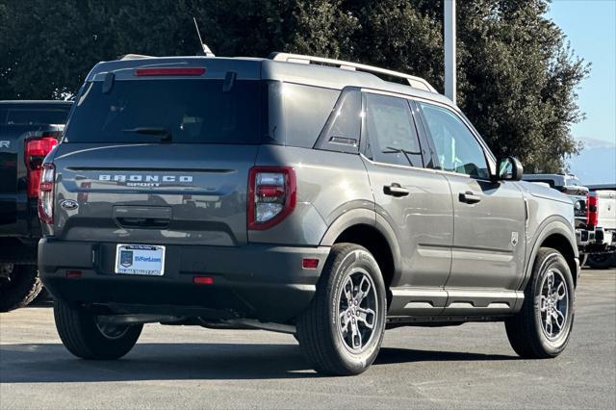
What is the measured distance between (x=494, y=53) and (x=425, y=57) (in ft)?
6.64

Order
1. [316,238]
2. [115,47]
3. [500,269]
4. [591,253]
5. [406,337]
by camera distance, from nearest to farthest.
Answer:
1. [316,238]
2. [500,269]
3. [406,337]
4. [591,253]
5. [115,47]

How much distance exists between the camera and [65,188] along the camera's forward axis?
853cm

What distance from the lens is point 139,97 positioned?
8617 millimetres

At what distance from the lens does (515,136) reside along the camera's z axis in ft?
107

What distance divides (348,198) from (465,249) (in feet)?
5.09

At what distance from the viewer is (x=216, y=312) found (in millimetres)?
8242

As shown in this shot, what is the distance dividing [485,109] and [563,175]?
7962mm

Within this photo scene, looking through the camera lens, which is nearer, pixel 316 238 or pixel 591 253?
pixel 316 238

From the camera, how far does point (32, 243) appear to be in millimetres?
12125

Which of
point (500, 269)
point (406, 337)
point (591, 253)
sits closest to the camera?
point (500, 269)

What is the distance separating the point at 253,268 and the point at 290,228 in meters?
0.32

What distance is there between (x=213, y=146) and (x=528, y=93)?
25.2 m

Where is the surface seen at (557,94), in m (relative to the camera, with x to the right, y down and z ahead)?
(6.73, -2.97, 35.91)

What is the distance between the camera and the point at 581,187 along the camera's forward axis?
24828 millimetres

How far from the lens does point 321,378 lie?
8.48m

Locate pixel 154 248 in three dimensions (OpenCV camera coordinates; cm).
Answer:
(-94, 27, 820)

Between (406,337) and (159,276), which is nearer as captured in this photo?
(159,276)

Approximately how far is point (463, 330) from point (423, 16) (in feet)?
61.5

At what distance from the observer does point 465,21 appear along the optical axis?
31.2 meters

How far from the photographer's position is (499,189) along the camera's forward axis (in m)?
10.1

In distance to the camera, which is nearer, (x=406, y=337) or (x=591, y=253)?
(x=406, y=337)

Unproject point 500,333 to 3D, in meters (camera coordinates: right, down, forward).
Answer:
(1.83, 1.22, 12.62)
